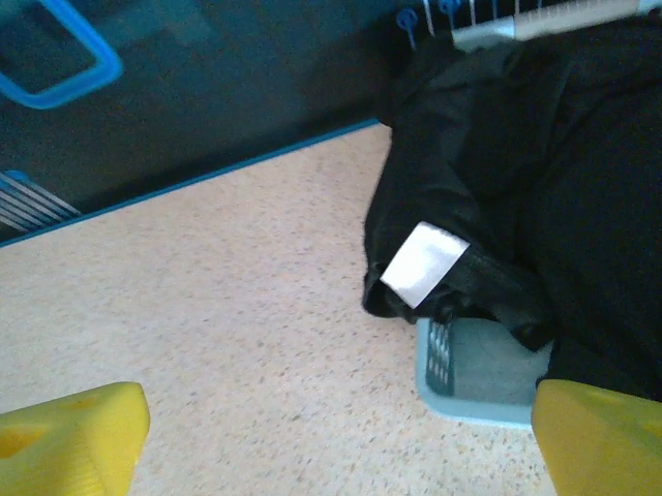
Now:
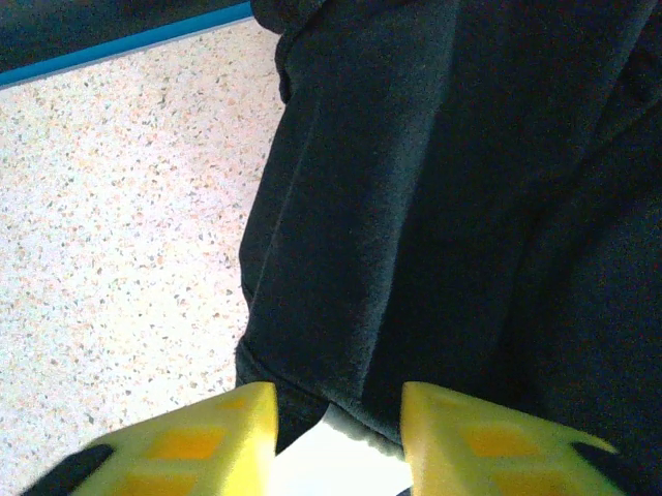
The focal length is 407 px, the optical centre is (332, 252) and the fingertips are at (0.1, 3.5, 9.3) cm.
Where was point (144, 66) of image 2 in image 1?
[309, 154]
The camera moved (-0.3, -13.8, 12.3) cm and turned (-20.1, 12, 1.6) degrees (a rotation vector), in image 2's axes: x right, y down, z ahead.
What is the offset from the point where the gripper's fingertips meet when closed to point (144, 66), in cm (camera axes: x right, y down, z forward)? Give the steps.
Same point in image 1: (309, 154)
Lens distortion: small
Corrected for the turn = (309, 154) rotated by (20.1, -12, -1.6) degrees = (203, -25)
Parallax in y = -25 - 66 = -91 px
Pixels from centre = -25 - 252 = -277 px
Depth = (focal length * move down - pixels from centre * move ahead) / parallax = (407 * (-13.8) - (-277) * 12.3) / (-91) = (-5616.6 - (-3407.1)) / (-91) = -2209.5 / (-91) = 24.3 cm
Right of the camera ≈ -11.4 cm
Down from the camera ≈ -11.3 cm
From the fingertips = (right, down, depth) - fingertips = (-11.4, -11.3, 24.3) - (0.1, 3.5, 9.3) = (-11.5, -14.8, 15.0) cm
Between the fingers? no
